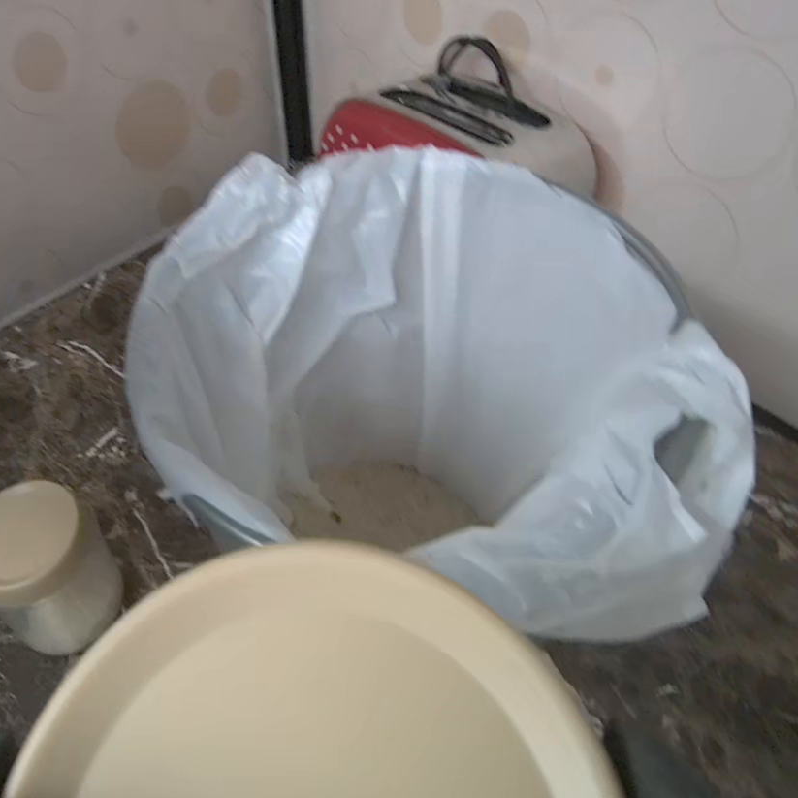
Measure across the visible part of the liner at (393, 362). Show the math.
Real size ≈ 27.1 cm
Edge pixels: (140, 289), (754, 468)
Size in the image = √((754 − 140)² + (468 − 289)²) = 640 px
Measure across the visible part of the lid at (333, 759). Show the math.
Real size ≈ 7.1 cm
Edge pixels: (18, 759), (608, 759)
Size in the image = 608 − 18 = 590 px
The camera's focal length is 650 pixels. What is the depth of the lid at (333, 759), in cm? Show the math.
Depth = focal length × real size / size in the image = 650 × 7.1 / 590 = 7.8 cm
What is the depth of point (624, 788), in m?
0.088
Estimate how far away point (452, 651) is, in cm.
8.3
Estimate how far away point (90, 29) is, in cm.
72.4
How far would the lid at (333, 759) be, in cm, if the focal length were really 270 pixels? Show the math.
Depth = focal length × real size / size in the image = 270 × 7.1 / 590 = 3.2 cm
